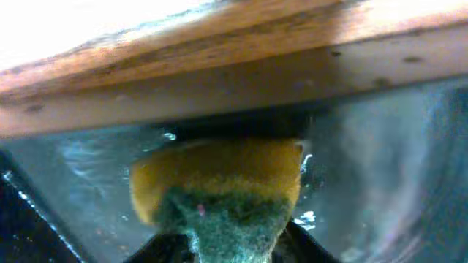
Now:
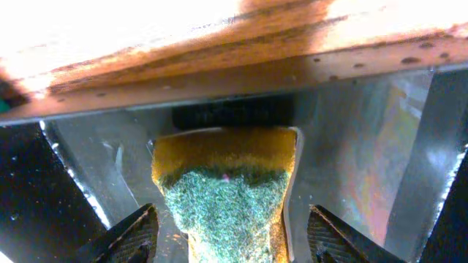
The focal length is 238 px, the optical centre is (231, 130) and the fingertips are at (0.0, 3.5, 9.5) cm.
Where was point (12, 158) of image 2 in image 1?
out of view
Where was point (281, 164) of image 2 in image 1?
[283, 189]
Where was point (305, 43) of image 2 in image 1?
[316, 33]
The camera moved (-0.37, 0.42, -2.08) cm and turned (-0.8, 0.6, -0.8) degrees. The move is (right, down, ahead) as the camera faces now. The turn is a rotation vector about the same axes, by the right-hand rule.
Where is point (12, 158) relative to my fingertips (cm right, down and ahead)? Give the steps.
In image 1: out of view, so can't triangulate
Estimated depth ≈ 9.0 cm
Right of the camera = (x − centre x) × depth ÷ focal length = (12 − 231) × 9.0 ÷ 238 = -8.3 cm
Down from the camera = (y − centre y) × depth ÷ focal length = (158 − 130) × 9.0 ÷ 238 = 1.1 cm
Offset = (right, down, depth) − fingertips = (-8.3, 1.1, 9.0) − (0.0, 3.5, 9.5) = (-8.3, -2.4, -0.5) cm
Between the fingers? no
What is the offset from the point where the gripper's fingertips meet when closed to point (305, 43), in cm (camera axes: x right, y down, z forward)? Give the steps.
In image 1: (316, 33)
Lens distortion: small
Without the rotation = (316, 33) rotated by (0.8, -0.6, 0.8) degrees = (315, 31)
Shift in y = 31 − 43 = -12 px
Pixels from centre = 31 − 130 = -99 px
Depth = (focal length × move down − pixels from centre × move ahead) ÷ shift = (238 × 0.42 − (-99) × (-2.08)) ÷ (-12) = (99.96 − 205.92) ÷ (-12) = -105.96 ÷ (-12) = 8.8 cm
Right of the camera = (x − centre x) × depth ÷ focal length = (305 − 231) × 8.8 ÷ 238 = 2.7 cm
Down from the camera = (y − centre y) × depth ÷ focal length = (43 − 130) × 8.8 ÷ 238 = -3.2 cm
Offset = (right, down, depth) − fingertips = (2.7, -3.2, 8.8) − (0.0, 3.5, 9.5) = (2.7, -6.7, -0.7) cm
Between the fingers? no
